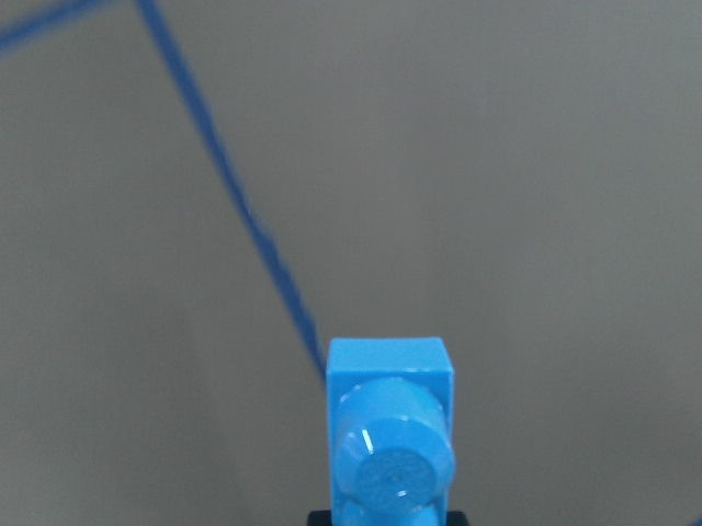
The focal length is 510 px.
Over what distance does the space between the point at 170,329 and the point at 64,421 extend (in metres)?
0.070

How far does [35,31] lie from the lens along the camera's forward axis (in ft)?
0.855

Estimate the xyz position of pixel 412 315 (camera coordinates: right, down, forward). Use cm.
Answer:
(3.4, 2.7, 28.2)

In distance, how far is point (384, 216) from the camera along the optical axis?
0.280 metres

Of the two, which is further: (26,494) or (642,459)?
(642,459)

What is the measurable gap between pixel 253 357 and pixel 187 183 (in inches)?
3.88

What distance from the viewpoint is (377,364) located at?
0.478 feet

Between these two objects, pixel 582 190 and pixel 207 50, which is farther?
pixel 582 190

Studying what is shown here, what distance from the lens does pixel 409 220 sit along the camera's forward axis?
0.927 feet

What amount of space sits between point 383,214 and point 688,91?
0.662 feet

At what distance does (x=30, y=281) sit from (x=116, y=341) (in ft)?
0.173

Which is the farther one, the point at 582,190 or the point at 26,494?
the point at 582,190

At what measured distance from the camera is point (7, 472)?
0.842 ft

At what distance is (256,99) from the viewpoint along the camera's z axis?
0.273 meters

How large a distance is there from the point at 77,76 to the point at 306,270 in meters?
0.155

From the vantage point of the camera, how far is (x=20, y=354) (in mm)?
258

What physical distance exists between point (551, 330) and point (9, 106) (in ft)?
1.038

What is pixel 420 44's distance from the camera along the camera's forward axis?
283mm

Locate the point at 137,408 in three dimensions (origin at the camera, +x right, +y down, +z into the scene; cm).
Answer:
(-11.1, 7.4, 26.4)

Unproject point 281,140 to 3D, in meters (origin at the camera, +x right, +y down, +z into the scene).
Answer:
(-0.038, -0.067, 0.274)

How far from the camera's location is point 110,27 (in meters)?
0.265
